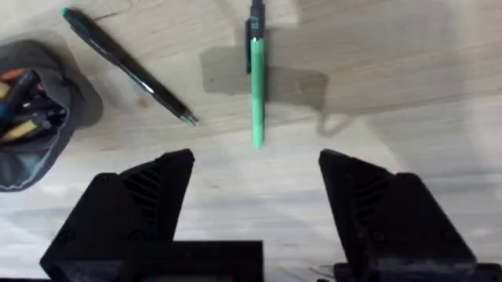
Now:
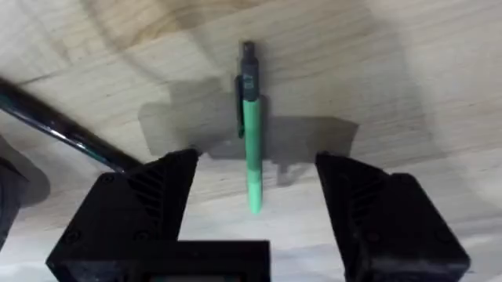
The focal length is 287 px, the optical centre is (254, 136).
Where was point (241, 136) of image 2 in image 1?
[249, 74]
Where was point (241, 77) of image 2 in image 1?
[249, 19]
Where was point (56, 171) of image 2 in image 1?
[110, 97]
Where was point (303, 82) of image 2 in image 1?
[298, 28]
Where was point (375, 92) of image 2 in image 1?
[354, 41]
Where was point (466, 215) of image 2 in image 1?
[441, 170]
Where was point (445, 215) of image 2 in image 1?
[423, 169]
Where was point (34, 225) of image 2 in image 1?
[86, 146]
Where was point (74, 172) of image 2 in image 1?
[122, 98]
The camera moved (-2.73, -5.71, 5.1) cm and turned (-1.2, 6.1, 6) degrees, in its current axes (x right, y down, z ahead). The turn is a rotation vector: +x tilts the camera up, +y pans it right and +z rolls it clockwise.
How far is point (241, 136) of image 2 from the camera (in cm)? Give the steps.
Match in image 1: (249, 74)
Lens distortion: small
Without the rotation = (249, 74) rotated by (1.2, -6.1, -6) degrees = (211, 70)
Disparity in y = 70 - 136 = -66 px
Pixels from centre = 70 - 136 = -66 px
Depth = (focal length * move down - pixels from centre * move ahead) / disparity = (287 * (-5.71) - (-66) * 5.1) / (-66) = (-1638.77 - (-336.6)) / (-66) = -1302.17 / (-66) = 19.7 cm
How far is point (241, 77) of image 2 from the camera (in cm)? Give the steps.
Match in image 1: (249, 19)
Lens distortion: small
Without the rotation = (249, 19) rotated by (1.2, -6.1, -6) degrees = (205, 14)
Disparity in y = 14 - 77 = -63 px
Pixels from centre = 14 - 136 = -122 px
Depth = (focal length * move down - pixels from centre * move ahead) / disparity = (287 * (-5.71) - (-122) * 5.1) / (-63) = (-1638.77 - (-622.2)) / (-63) = -1016.57 / (-63) = 16.1 cm
